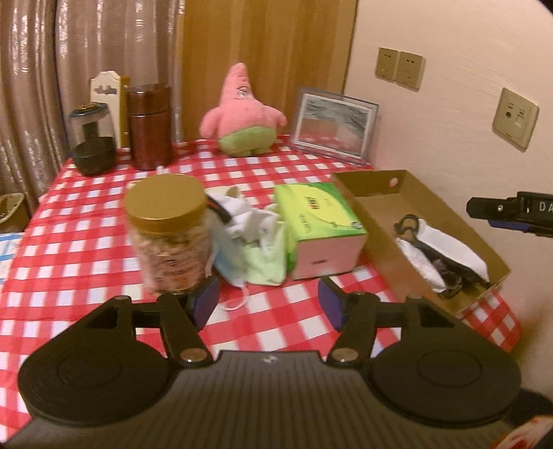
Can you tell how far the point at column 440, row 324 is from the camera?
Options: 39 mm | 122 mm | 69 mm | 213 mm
69 mm
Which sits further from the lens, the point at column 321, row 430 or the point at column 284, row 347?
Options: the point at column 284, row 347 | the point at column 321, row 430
the point at column 284, row 347
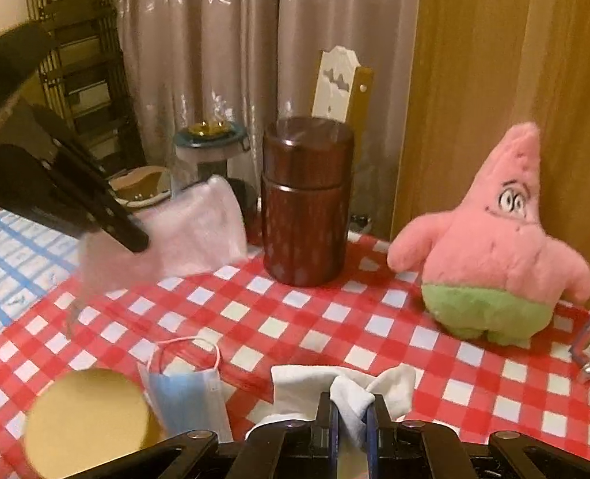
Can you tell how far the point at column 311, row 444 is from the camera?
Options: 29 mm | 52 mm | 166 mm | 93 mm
93 mm
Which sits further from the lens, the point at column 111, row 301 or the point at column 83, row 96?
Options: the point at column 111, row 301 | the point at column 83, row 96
the point at column 83, row 96
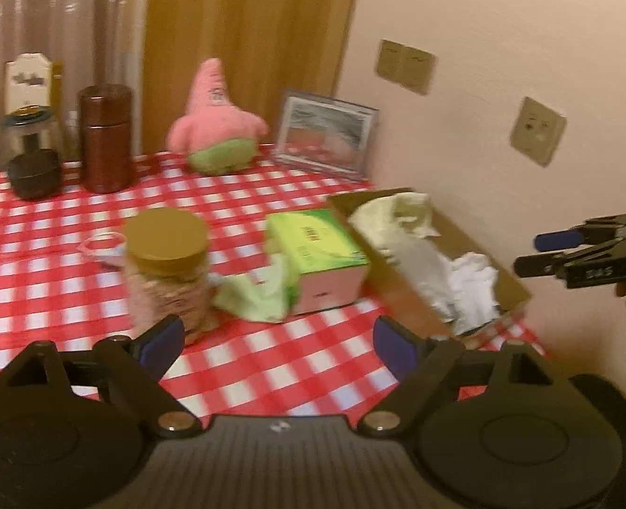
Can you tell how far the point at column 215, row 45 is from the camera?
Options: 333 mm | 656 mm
656 mm
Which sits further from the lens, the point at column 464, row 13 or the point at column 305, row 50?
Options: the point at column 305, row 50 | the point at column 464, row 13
the point at column 305, row 50
